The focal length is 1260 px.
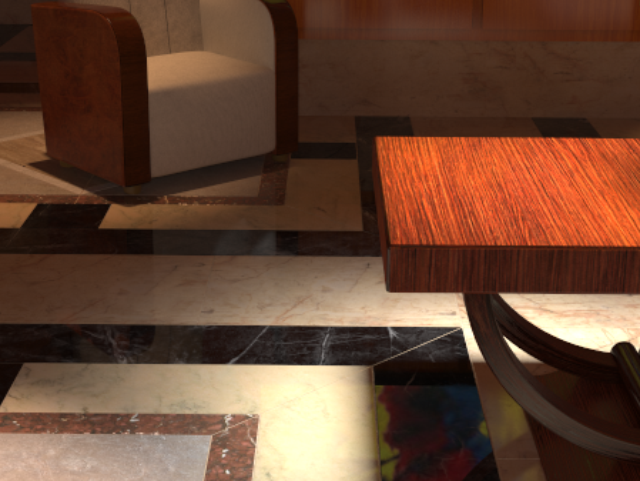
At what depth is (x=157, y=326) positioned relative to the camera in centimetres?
313

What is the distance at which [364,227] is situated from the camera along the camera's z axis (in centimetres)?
385

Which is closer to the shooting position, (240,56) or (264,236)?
(264,236)

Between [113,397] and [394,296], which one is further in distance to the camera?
[394,296]

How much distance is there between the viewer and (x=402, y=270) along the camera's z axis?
6.92 ft

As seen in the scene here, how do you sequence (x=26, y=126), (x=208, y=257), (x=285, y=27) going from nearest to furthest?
(x=208, y=257) → (x=285, y=27) → (x=26, y=126)

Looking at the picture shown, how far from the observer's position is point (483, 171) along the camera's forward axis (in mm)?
2512

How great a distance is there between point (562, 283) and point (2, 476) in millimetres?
1129

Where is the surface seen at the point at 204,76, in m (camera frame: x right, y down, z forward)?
(-0.39, -0.55, 4.21)

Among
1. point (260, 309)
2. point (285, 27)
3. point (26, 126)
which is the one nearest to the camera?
point (260, 309)

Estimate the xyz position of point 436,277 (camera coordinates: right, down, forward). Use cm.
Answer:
(20, 6, 211)

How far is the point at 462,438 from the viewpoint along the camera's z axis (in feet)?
8.50

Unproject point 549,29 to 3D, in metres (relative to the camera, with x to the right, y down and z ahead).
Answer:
(0.92, -0.85, 5.05)

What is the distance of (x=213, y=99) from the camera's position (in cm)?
421

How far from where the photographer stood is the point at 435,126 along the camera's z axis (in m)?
5.05

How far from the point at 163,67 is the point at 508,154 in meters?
1.88

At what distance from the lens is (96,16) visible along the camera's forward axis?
399cm

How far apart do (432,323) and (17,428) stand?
1.06 meters

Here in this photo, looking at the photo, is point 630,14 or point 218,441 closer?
point 218,441

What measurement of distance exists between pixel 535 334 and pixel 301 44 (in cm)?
267

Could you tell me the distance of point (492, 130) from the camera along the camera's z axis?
4993mm

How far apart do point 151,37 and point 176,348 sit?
177 cm

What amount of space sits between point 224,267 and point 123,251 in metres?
0.32
